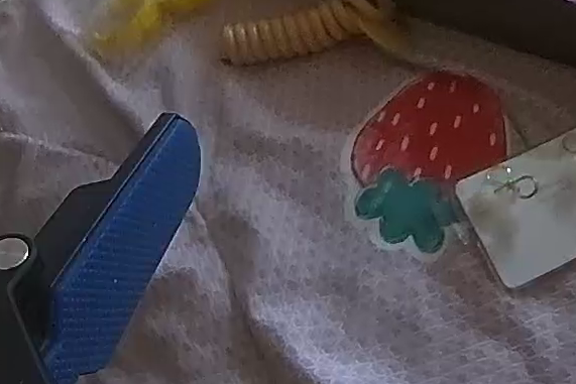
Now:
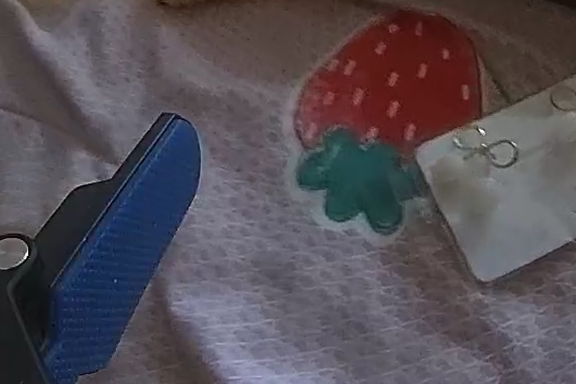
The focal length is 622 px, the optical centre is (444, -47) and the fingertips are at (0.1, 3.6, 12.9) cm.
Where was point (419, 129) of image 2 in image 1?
[456, 169]
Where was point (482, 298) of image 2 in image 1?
[510, 301]
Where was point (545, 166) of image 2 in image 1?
[558, 198]
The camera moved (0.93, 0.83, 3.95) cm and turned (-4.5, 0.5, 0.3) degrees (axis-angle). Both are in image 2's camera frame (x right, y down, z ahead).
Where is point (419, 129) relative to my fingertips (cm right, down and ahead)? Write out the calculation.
Same point in image 1: (456, 169)
Lens distortion: small
Without the rotation = (456, 169) rotated by (4.5, -0.5, -0.3) degrees = (451, 116)
Disparity in x = 451 − 419 = 32 px
Pixels from centre = 451 − 444 = 7 px
Depth = (focal length × move right − pixels from centre × move ahead) ÷ disparity = (622 × 0.93 − 7 × 3.95) ÷ 32 = (578.46 − 27.65) ÷ 32 = 550.81 ÷ 32 = 17.2 cm
Right of the camera = (x − centre x) × depth ÷ focal length = (419 − 444) × 17.2 ÷ 622 = -0.7 cm
Down from the camera = (y − centre y) × depth ÷ focal length = (129 − (-47)) × 17.2 ÷ 622 = 4.9 cm
Offset = (right, down, depth) − fingertips = (-0.7, 4.9, 17.2) − (0.1, 3.6, 12.9) = (-0.8, 1.3, 4.3) cm
Would the fingertips close on that exact spot? no
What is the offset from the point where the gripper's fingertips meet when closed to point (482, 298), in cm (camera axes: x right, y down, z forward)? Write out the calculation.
Same point in image 1: (510, 301)
Lens distortion: too large to triangulate
Depth ≈ 12.9 cm
Right of the camera ≈ 0.9 cm
Down from the camera ≈ 8.1 cm
Offset = (right, down, depth) − fingertips = (0.9, 8.1, 12.9) − (0.1, 3.6, 12.9) = (0.8, 4.5, 0.0) cm
Would the fingertips close on that exact spot? no
